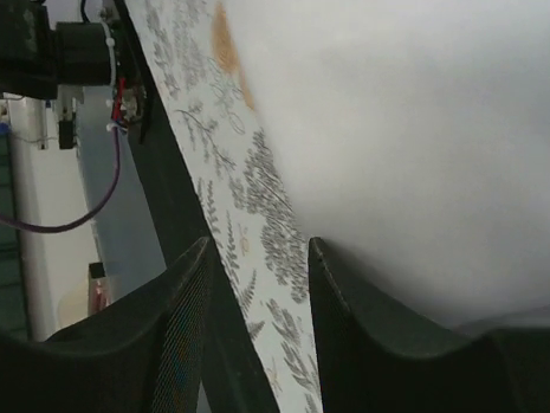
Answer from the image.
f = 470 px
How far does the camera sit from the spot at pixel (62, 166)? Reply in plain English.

The distance from the camera to the spot at pixel (62, 166) is 2578mm.

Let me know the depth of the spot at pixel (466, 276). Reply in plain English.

The spot at pixel (466, 276) appears at a camera distance of 127mm.

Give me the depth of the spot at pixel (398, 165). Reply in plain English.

Along the camera's viewing axis, the spot at pixel (398, 165) is 138mm out.

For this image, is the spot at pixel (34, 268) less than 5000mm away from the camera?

Yes

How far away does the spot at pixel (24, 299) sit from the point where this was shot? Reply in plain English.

The spot at pixel (24, 299) sits 2062mm from the camera.

